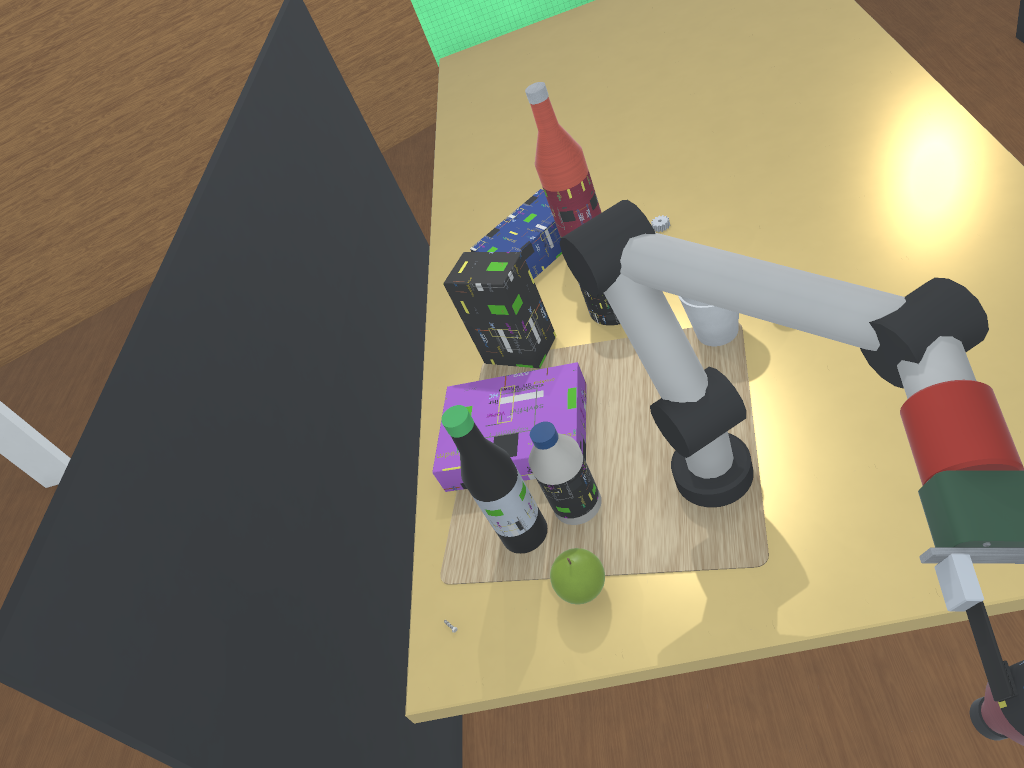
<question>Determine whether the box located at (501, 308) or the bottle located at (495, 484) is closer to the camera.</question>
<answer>bottle</answer>
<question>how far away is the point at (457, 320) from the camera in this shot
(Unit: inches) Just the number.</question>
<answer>50.6</answer>
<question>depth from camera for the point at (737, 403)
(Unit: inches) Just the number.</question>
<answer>31.5</answer>
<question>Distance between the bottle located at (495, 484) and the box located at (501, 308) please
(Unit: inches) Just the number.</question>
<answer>12.3</answer>
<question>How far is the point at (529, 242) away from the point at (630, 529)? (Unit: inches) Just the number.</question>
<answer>21.5</answer>
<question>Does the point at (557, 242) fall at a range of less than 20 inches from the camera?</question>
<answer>No.</answer>
